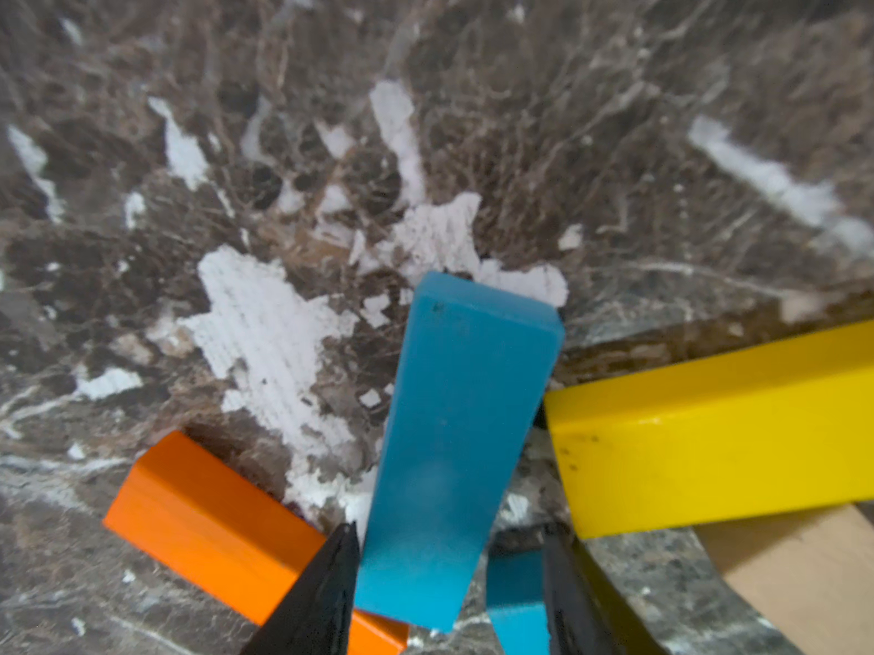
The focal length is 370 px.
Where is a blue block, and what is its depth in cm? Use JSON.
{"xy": [516, 612], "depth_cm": 9.8}
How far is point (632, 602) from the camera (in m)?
0.111
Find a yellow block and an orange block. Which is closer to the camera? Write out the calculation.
Yellow block: pixel (837, 416), depth: about 6.8 cm
Orange block: pixel (188, 510), depth: about 9.7 cm
Depths: 6.8 < 9.7
Closer to the camera: yellow block
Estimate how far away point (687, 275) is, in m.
0.076
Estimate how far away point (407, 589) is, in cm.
9.5
